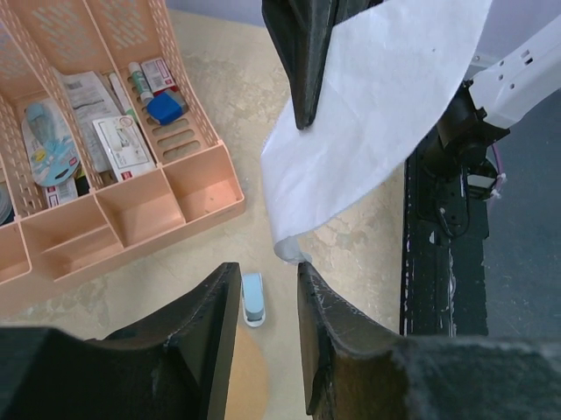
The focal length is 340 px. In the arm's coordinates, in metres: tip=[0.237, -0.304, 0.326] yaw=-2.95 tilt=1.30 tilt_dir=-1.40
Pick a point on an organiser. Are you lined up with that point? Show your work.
Organiser: pixel (63, 245)
Where the gripper would land if lowered vertically: (260, 344)
Offset right in the picture ≈ -0.231 m
Offset up in the picture ≈ 0.100 m
Picture right, in the arm's axes = (cos(yaw), sin(yaw)) = (cos(-2.95), sin(-2.95)) = (-0.982, -0.190)
Picture up, in the arm's axes = (-sin(yaw), cos(yaw)) = (0.190, -0.982)
Move = offset right × picture right + offset up × picture up = -0.231 × (-0.982, -0.190) + 0.100 × (0.190, -0.982) = (0.246, -0.054) m
Goal = tip + move = (0.237, -0.304) + (0.246, -0.054) = (0.483, -0.358) m
Distance to move = √(0.246² + (-0.054)²) = 0.252 m
Lined up (within 0.02 m)? 0.252 ≥ 0.02, so no
